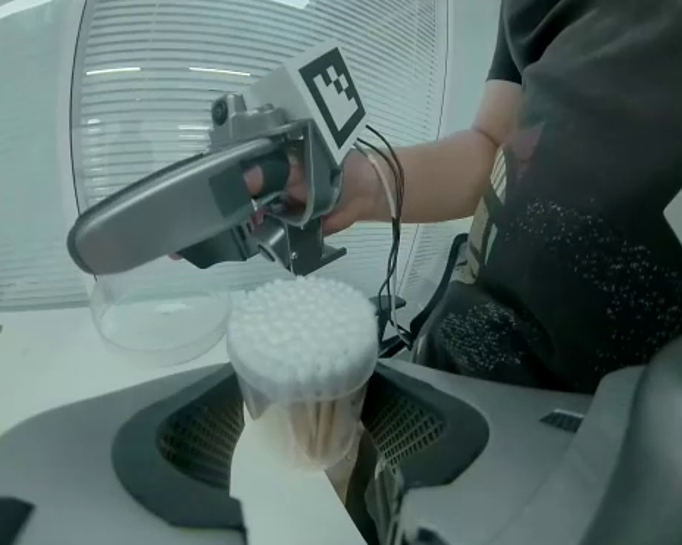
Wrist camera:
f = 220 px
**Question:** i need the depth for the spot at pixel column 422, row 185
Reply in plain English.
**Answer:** The z-distance from the camera to the spot at pixel column 422, row 185 is 20.7 centimeters.

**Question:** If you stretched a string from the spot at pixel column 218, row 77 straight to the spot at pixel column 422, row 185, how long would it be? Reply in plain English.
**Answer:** The segment joining the spot at pixel column 218, row 77 and the spot at pixel column 422, row 185 has a length of 47.1 centimeters.

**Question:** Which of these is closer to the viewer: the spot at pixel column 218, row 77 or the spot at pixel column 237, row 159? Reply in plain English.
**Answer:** Between the spot at pixel column 237, row 159 and the spot at pixel column 218, row 77, the nearer to the camera turns out to be the spot at pixel column 237, row 159.

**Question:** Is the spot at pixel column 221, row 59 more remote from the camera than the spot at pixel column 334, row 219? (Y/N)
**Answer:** Y

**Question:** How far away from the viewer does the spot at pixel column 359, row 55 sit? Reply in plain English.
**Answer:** Seen from the camera, the spot at pixel column 359, row 55 lies at a depth of 45.1 centimeters.

